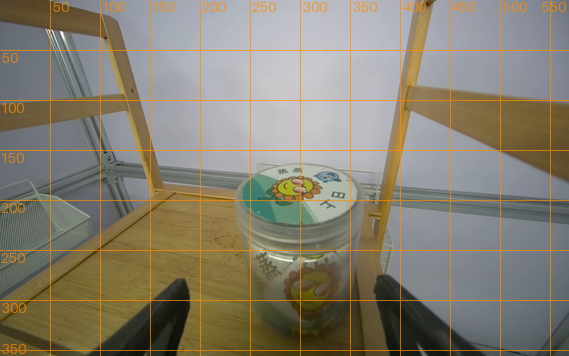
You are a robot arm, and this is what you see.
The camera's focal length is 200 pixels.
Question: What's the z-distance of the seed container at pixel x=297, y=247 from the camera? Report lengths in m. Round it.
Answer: Approximately 0.10 meters

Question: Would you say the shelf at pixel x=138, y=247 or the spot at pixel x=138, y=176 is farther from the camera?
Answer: The spot at pixel x=138, y=176

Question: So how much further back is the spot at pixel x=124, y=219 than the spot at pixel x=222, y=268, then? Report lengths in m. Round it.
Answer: Approximately 0.06 meters

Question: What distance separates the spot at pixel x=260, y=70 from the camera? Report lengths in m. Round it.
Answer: Approximately 0.40 meters

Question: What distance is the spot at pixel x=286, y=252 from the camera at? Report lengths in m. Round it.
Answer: Approximately 0.10 meters

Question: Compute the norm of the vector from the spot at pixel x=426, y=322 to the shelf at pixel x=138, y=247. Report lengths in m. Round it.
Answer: Approximately 0.24 meters

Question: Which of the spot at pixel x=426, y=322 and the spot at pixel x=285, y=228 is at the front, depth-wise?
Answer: The spot at pixel x=426, y=322

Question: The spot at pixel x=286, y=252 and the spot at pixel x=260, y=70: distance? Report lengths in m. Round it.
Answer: Approximately 0.38 meters

